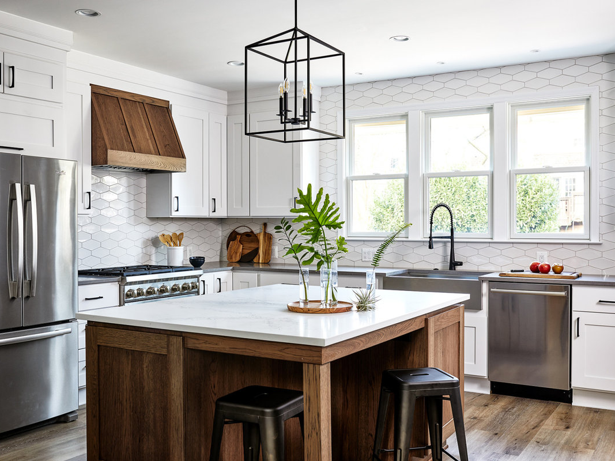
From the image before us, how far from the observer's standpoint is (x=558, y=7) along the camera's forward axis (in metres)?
3.60

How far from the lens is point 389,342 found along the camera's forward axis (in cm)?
294

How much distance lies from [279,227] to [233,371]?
71cm

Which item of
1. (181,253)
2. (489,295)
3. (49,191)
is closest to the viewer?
(49,191)

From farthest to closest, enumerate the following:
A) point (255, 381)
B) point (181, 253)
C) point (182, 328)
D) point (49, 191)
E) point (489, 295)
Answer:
point (181, 253)
point (489, 295)
point (49, 191)
point (255, 381)
point (182, 328)

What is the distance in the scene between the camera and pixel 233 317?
249 cm

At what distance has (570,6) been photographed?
358cm

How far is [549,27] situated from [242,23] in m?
2.07

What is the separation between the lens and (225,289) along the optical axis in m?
5.39

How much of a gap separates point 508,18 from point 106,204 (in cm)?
341

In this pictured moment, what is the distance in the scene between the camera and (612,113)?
4.55 metres

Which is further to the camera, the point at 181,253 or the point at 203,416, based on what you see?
the point at 181,253

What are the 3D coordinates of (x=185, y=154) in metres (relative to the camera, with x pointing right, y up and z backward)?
(-1.11, 0.70, -5.35)

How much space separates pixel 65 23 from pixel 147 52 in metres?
0.76

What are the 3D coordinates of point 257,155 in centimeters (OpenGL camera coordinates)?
(-49, 73, -569)

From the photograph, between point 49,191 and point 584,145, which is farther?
point 584,145

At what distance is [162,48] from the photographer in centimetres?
441

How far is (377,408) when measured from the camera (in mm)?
2917

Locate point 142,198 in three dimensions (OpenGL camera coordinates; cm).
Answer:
(-150, 29, -533)

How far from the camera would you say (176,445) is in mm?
2412

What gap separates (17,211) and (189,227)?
2386 millimetres

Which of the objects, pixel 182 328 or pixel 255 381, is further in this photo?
pixel 255 381

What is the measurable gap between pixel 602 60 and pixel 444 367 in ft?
9.83
